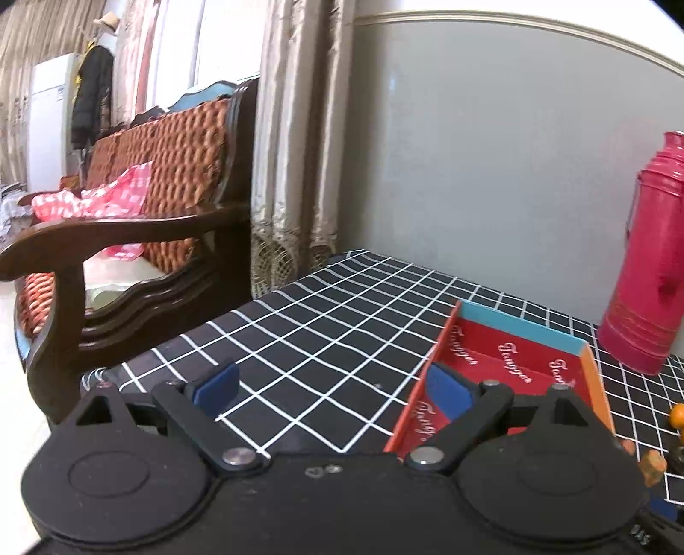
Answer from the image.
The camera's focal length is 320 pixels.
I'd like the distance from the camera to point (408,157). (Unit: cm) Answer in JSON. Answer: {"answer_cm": 58.1}
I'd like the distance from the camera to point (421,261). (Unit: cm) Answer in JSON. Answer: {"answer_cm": 63.0}
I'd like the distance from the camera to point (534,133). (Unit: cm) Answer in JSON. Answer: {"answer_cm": 42.8}
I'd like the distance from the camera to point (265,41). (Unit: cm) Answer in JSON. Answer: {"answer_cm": 52.6}
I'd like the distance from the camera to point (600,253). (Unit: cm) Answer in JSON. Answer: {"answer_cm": 41.3}
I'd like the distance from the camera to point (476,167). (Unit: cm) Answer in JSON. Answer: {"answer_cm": 51.2}
